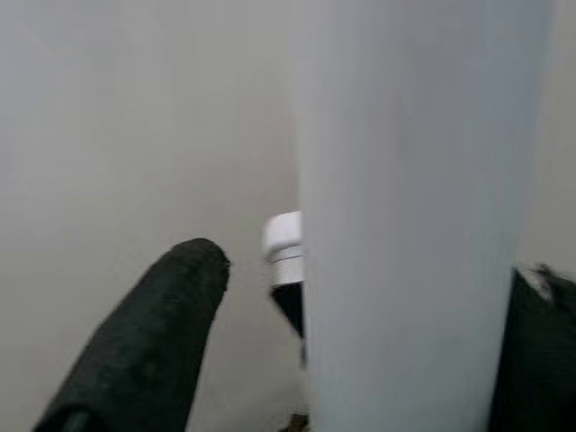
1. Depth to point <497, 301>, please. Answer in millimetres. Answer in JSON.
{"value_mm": 63}
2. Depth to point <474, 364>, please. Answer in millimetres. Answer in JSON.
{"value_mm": 63}
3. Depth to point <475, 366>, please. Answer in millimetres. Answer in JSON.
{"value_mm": 64}
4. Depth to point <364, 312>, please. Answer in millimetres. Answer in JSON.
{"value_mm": 62}
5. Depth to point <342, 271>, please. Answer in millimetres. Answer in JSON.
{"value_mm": 63}
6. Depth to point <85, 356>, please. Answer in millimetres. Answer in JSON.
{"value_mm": 60}
